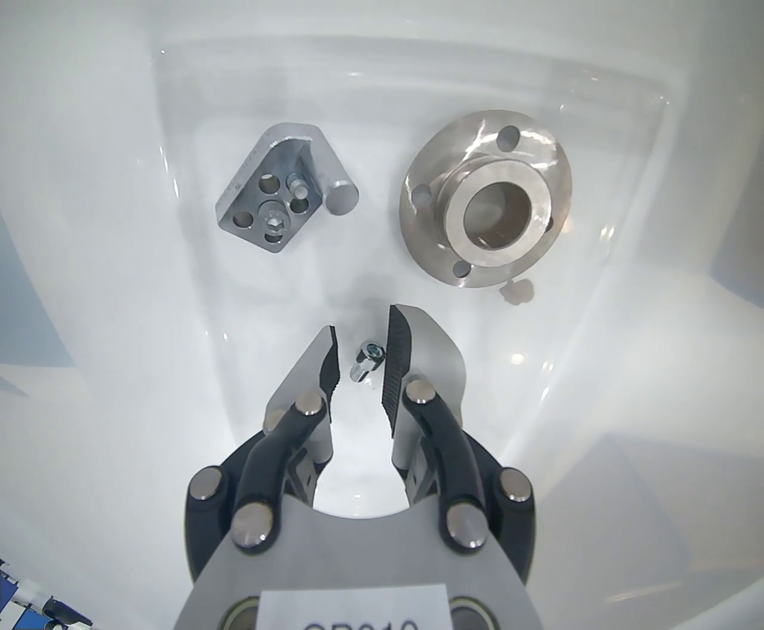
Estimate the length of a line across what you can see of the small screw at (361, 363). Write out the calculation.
Real span ~ 2.2 cm
Edges: (349, 376), (380, 345)
Span in the image = sqrt((380 - 349)**2 + (376 - 345)**2) = 44 px
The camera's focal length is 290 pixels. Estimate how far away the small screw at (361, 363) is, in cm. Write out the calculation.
Distance = focal length * real span / span in the image = 290 * 2.2 / 44 = 14.5 cm
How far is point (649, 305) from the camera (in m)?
0.117
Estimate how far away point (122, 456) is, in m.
0.204
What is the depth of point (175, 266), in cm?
12.7
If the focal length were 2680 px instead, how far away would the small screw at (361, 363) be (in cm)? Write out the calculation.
Distance = focal length * real span / span in the image = 2680 * 2.2 / 44 = 134.0 cm
